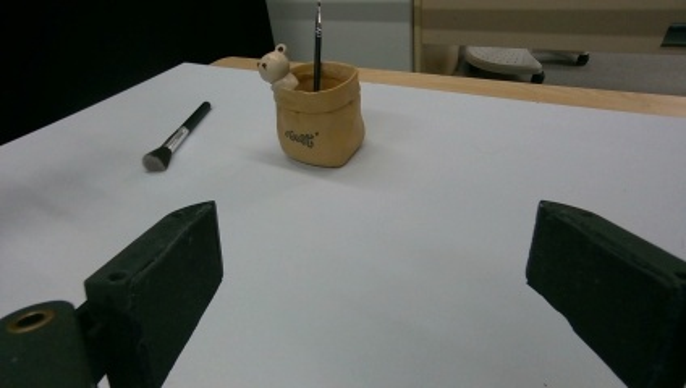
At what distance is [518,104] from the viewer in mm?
381

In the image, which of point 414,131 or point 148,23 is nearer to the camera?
point 414,131

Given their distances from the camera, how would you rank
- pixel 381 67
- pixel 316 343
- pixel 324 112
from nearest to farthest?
pixel 316 343
pixel 324 112
pixel 381 67

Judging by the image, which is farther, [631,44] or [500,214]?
[631,44]

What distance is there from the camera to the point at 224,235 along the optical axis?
0.919 feet

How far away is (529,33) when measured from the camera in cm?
127.7

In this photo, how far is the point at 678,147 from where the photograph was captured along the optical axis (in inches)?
11.40

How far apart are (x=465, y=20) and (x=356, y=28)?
44.8cm

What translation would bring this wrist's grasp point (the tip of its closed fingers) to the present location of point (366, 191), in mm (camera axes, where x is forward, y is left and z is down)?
(186, -12, -8)

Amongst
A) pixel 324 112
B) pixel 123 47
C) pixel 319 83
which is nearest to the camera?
pixel 324 112

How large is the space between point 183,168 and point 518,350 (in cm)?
33.5

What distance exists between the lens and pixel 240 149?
1.252 feet

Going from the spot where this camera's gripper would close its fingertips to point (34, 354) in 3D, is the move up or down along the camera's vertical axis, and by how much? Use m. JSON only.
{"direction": "down", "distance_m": 0.017}

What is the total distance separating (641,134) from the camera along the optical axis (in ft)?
1.018

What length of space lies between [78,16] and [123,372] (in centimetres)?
132.1

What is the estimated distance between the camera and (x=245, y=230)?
0.281 meters

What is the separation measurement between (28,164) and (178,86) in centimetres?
23.1

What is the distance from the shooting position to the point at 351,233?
26.3 centimetres

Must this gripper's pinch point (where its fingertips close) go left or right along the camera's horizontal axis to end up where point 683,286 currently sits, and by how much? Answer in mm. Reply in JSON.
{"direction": "right", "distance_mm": 48}

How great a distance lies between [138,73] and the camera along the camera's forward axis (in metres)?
1.202

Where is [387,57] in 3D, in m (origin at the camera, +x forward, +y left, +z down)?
(1.536, -0.199, -0.597)

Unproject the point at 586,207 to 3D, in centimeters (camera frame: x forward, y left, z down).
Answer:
(25.2, -17.6, 1.0)

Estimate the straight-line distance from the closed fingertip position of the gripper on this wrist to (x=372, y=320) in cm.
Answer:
11.6

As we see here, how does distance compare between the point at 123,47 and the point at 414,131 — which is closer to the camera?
the point at 414,131

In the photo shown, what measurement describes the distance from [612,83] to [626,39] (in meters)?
0.578

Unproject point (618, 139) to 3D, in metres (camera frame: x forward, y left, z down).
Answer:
(0.309, -0.245, -0.048)

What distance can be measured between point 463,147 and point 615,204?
0.412 feet
